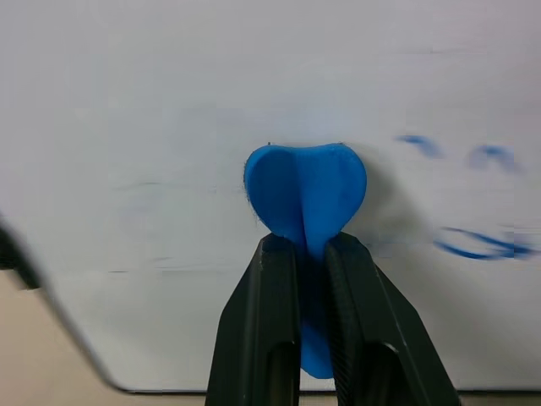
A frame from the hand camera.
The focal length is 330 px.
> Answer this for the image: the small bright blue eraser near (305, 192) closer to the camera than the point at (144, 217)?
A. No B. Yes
B.
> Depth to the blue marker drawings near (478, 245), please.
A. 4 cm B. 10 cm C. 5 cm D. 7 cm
B.
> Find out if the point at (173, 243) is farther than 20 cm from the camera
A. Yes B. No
B.
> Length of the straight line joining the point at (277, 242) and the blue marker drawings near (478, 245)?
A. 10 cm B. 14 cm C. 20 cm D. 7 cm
D.
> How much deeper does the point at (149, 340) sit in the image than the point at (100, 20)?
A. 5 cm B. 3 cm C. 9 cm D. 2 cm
A.
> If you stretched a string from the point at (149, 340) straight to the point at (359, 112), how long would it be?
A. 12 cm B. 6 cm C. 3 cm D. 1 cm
A.
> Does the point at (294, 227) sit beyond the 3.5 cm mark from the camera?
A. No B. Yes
B.
